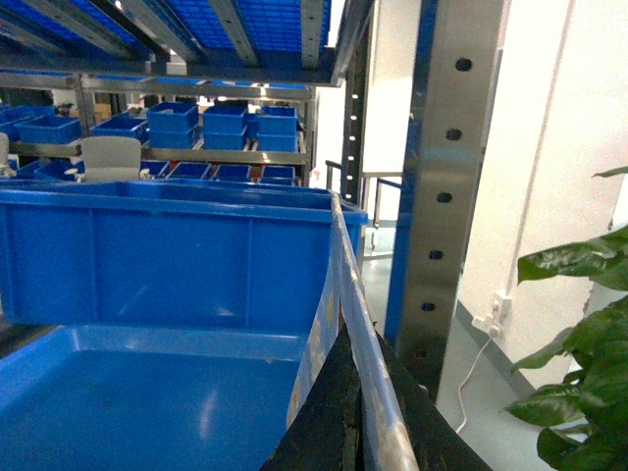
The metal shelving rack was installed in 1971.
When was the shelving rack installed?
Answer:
In 1971
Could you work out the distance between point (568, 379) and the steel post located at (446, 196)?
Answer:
94.3 centimetres
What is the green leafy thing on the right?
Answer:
A plant
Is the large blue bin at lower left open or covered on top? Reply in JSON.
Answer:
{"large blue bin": "open"}
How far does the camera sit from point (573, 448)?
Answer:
100.9 centimetres
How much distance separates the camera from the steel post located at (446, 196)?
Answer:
33.0 centimetres
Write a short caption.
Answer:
A gripper reaches out in front of blue bins on metal shelving, with a leafy plant at the right.
